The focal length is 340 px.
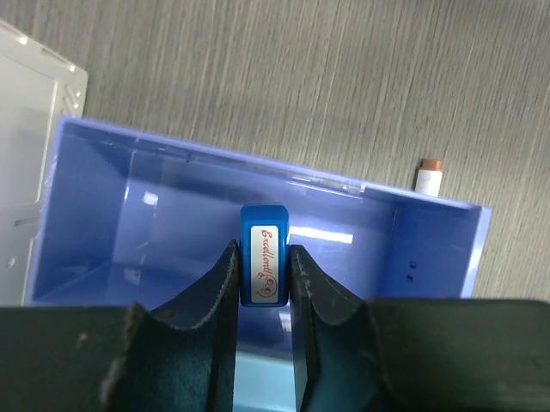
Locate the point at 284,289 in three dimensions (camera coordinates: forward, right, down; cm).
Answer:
(13.0, 0.3, 3.1)

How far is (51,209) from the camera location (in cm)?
12.6

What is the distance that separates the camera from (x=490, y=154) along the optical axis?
20.4 centimetres

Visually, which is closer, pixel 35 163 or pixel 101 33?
pixel 35 163

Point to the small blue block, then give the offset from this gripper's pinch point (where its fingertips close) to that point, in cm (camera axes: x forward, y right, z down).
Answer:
[263,225], offset (-2.4, -0.1, -1.2)

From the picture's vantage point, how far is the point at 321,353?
0.202 ft

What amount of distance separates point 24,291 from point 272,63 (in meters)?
0.181

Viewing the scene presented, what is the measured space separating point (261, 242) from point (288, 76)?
11.3 centimetres

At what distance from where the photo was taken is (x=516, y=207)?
20.8 centimetres

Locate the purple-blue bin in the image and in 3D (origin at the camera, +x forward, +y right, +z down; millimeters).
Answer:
(430, 249), at (159, 73, 20)

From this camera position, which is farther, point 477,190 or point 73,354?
point 477,190

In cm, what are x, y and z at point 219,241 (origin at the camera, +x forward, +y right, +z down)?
(20.1, -3.3, 2.0)

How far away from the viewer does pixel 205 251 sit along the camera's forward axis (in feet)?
0.659

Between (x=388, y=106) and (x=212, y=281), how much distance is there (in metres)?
0.154

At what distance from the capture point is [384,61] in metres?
0.196

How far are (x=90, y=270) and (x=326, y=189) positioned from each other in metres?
0.136

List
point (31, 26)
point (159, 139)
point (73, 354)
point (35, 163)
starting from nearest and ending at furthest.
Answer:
point (73, 354) → point (159, 139) → point (35, 163) → point (31, 26)

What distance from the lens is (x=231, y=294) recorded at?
0.099 metres

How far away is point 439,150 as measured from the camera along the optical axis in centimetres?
20.3
